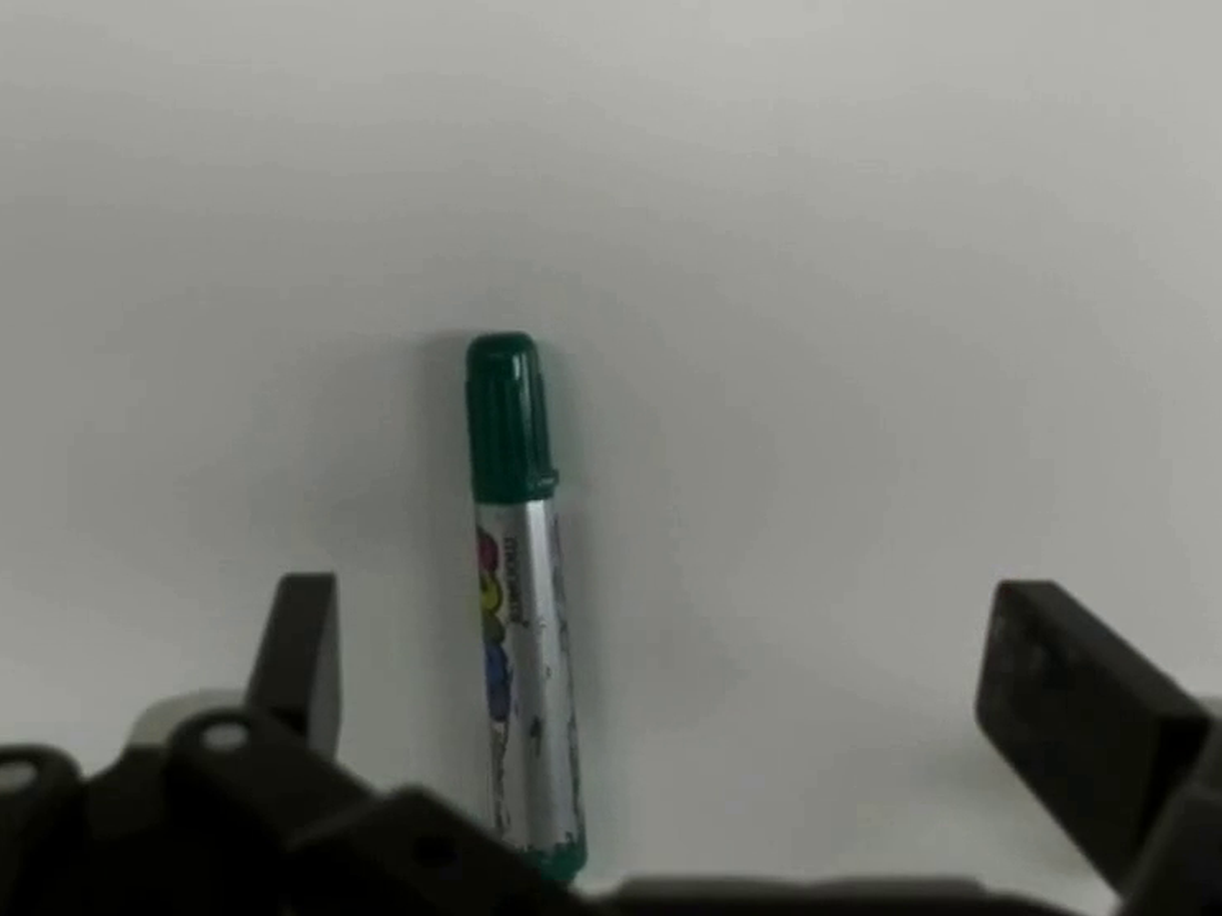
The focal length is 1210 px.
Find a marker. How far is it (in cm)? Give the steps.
Pixel: (535, 745)
Endpoints: (480, 611), (562, 604)
Size in pixels = √((562 − 480)² + (611 − 604)²) = 82 px
True size ≈ 1.7 cm
Depth = focal length × true size / size in pixels = 1210 × 1.7 / 82 = 25.1 cm
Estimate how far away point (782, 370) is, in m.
0.26
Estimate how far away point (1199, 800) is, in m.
0.10
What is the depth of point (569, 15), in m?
0.24
